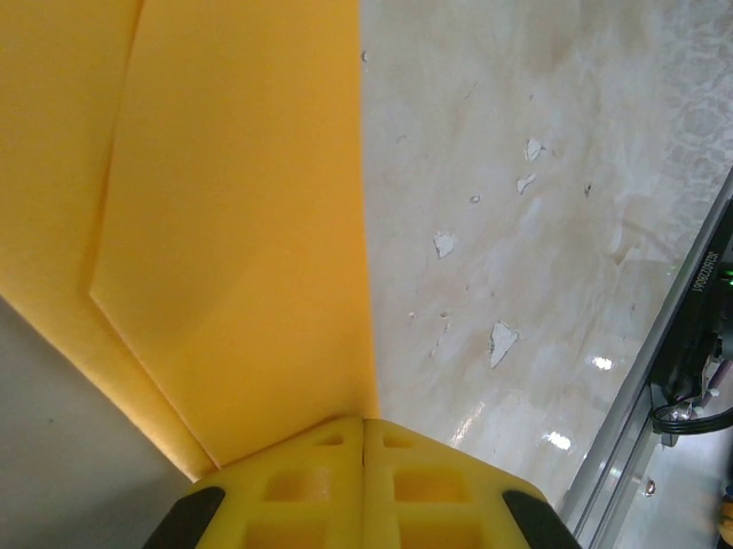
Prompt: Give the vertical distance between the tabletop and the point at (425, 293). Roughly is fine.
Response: 0 inches

